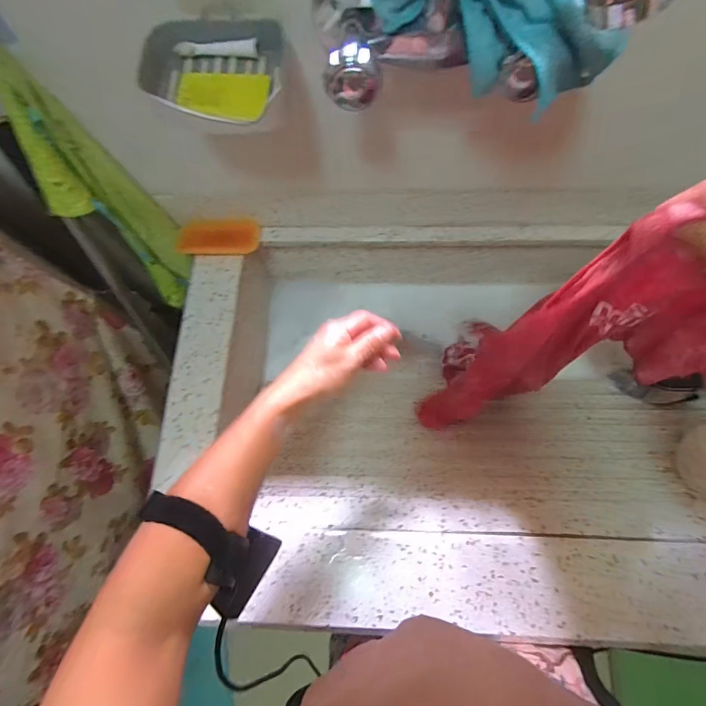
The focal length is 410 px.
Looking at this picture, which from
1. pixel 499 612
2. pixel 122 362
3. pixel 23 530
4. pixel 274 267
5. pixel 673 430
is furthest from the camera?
pixel 274 267

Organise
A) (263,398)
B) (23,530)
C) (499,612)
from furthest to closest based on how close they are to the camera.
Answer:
(23,530), (499,612), (263,398)

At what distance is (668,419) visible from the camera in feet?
1.999

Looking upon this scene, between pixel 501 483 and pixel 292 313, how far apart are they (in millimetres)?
498

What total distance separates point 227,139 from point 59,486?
1.679ft

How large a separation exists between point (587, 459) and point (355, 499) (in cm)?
34.5

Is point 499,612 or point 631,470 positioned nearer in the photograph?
point 499,612

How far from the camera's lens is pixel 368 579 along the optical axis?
1.577 feet

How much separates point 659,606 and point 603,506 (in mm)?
120

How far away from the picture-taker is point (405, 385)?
28.43 inches

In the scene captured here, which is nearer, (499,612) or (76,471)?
(499,612)

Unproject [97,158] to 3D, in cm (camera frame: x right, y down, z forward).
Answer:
(-32.5, -24.6, 55.7)

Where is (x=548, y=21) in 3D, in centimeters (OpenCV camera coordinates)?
(14.7, -24.6, 31.3)

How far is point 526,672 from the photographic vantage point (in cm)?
32.1

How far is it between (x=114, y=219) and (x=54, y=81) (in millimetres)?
176

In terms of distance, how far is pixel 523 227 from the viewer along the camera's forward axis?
0.632 m

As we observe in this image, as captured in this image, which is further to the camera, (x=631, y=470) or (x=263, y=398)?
(x=631, y=470)

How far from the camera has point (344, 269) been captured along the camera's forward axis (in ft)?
2.525

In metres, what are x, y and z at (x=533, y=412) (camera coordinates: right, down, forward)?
(0.301, 0.100, 0.652)

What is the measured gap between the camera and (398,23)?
344mm

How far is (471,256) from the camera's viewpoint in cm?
72.1

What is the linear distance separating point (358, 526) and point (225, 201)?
50.8 centimetres

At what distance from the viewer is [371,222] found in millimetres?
641
